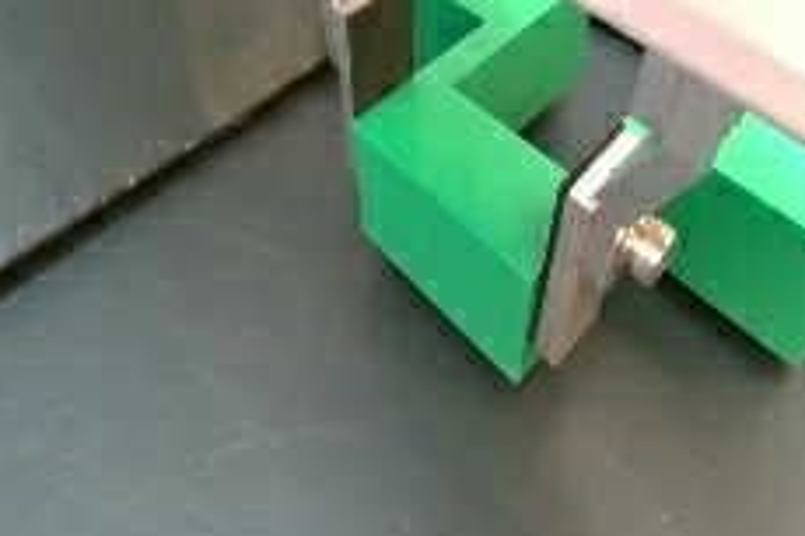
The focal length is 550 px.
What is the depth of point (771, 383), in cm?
15.0
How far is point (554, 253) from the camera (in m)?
0.12
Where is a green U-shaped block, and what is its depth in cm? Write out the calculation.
Location: (453, 194)
Endpoints: (354, 131), (557, 165)
Size in the image = sqrt((557 - 354)^2 + (165 - 131)^2) = 206 px
Real size ≈ 5.8 cm
Distance = focal length * real size / size in the image = 550 * 5.8 / 206 = 15.5 cm
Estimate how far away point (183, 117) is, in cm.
19.1
